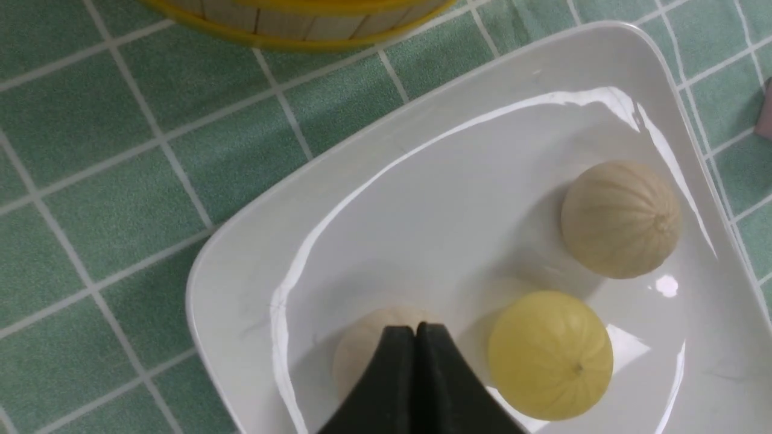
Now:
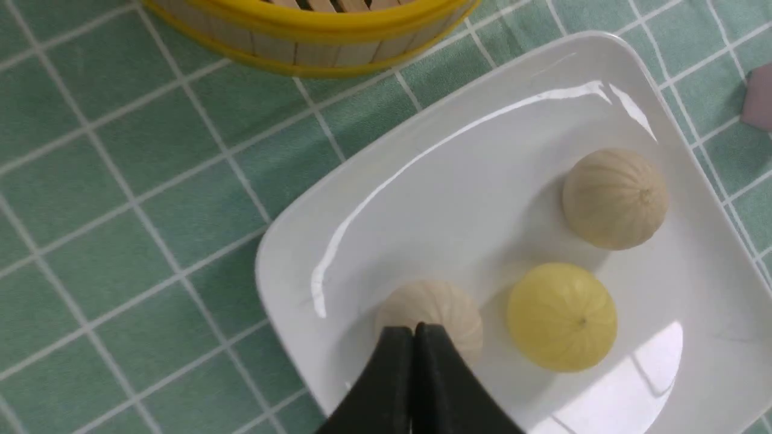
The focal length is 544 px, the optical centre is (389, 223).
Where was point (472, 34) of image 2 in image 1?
[472, 11]
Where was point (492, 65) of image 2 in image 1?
[493, 51]
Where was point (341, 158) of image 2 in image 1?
[307, 153]
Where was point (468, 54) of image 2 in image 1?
[466, 35]
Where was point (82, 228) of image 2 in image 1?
out of view
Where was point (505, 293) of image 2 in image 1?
[488, 321]
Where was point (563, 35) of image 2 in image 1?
[576, 22]
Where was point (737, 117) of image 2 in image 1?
[751, 128]
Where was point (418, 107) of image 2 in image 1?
[404, 96]
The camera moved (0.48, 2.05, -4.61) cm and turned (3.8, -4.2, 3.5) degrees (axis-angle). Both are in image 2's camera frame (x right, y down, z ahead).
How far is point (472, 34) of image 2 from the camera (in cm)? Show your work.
Match in image 1: (472, 11)
Lens distortion: small
Without the rotation = (472, 11) rotated by (-3.8, 4.2, -3.5) degrees = (499, 43)
Disparity in x = 499 - 472 = 27 px
Pixels from centre = 499 - 389 = 110 px
Depth = (focal length * move right - pixels from centre * move ahead) / disparity = (544 * 0.48 - 110 * (-4.61)) / 27 = (261.12 - (-507.1)) / 27 = 768.22 / 27 = 28.5 cm
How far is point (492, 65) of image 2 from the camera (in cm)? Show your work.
Match in image 1: (493, 51)
Lens distortion: small
Without the rotation = (493, 51) rotated by (-3.8, 4.2, -3.5) degrees = (523, 80)
Disparity in x = 523 - 492 = 31 px
Pixels from centre = 523 - 389 = 134 px
Depth = (focal length * move right - pixels from centre * move ahead) / disparity = (544 * 0.48 - 134 * (-4.61)) / 31 = (261.12 - (-617.74)) / 31 = 878.86 / 31 = 28.4 cm
